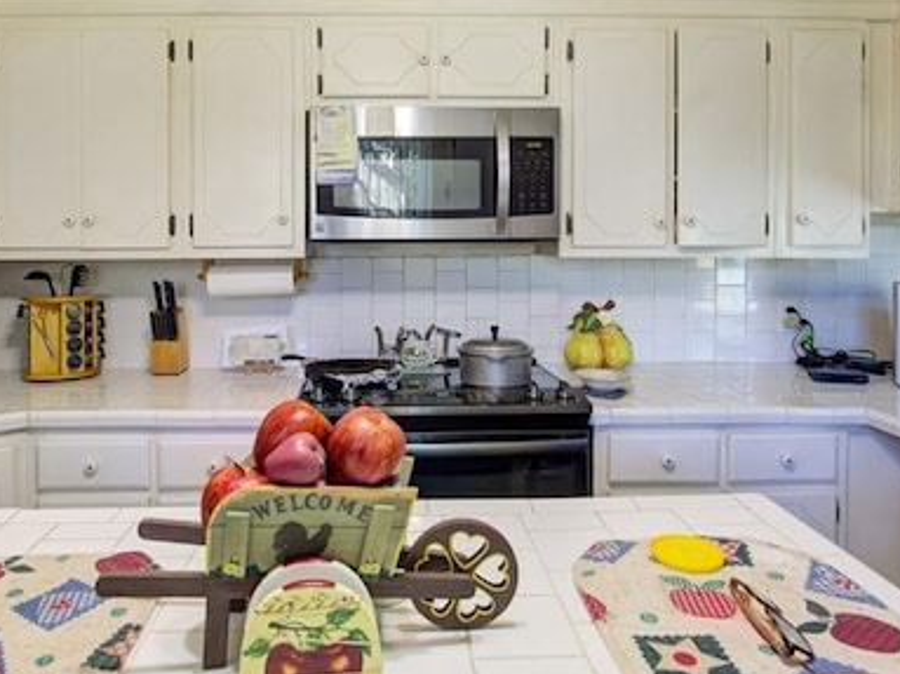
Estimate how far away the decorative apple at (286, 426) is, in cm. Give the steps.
Opposite edges: (252, 448), (330, 422)
Actual size ~ 9.7 cm
Size in pixels = sqrt((330 - 252)**2 + (448 - 422)**2) = 82 px
Focal length ~ 660 px
Distance from the camera = focal length * actual size / size in pixels = 660 * 9.7 / 82 = 78.1 cm
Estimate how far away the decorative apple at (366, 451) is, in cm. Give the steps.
Opposite edges: (366, 406), (366, 487)
Actual size ~ 9.3 cm
Size in pixels = 487 - 406 = 81 px
Distance from the camera = focal length * actual size / size in pixels = 660 * 9.3 / 81 = 75.8 cm
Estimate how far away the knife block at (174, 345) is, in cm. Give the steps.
Opposite edges: (168, 312), (168, 376)
Actual size ~ 23.3 cm
Size in pixels = 376 - 312 = 64 px
Distance from the camera = focal length * actual size / size in pixels = 660 * 23.3 / 64 = 240.3 cm
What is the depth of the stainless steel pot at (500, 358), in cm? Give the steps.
Opposite edges: (458, 359), (534, 359)
Actual size ~ 24.5 cm
Size in pixels = 534 - 458 = 76 px
Distance from the camera = focal length * actual size / size in pixels = 660 * 24.5 / 76 = 212.8 cm
